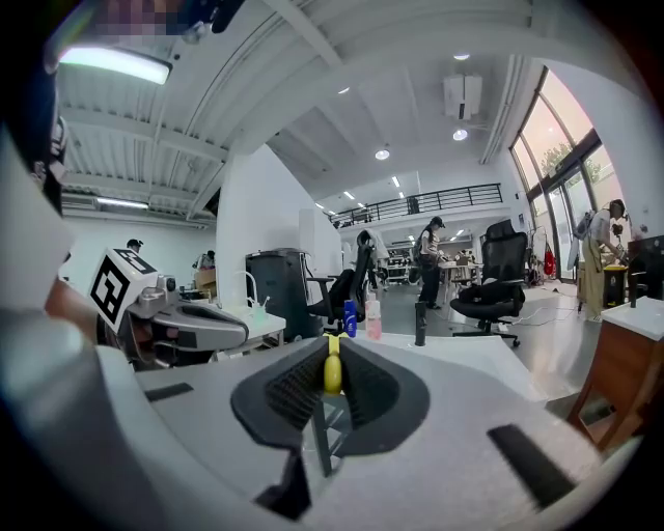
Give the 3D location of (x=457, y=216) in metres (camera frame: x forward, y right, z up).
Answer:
(4.707, 4.412, 1.586)

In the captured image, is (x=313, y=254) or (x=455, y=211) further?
(x=455, y=211)

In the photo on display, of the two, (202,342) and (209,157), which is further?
(209,157)

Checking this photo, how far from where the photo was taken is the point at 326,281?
52.06 inches

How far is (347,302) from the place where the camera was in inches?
28.36

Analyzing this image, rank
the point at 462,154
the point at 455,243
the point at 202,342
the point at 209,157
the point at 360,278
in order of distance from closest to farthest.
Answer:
the point at 202,342, the point at 360,278, the point at 209,157, the point at 462,154, the point at 455,243

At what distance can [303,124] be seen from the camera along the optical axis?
3965mm

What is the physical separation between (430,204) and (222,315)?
669.3 centimetres

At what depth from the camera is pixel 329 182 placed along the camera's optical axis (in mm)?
6692

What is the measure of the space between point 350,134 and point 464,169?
436.0 cm

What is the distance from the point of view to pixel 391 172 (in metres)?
5.532

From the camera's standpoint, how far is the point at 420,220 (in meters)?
5.437

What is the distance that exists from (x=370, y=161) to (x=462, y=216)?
160.93 inches

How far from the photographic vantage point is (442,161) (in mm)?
4510

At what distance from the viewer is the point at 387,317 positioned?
7.972 feet

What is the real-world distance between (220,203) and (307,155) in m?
5.075

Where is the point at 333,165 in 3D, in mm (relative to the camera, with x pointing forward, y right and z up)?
(6017, -77, 4013)

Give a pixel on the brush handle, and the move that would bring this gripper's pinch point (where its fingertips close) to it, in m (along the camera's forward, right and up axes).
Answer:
(332, 371), offset (-0.014, 0.005, -0.023)
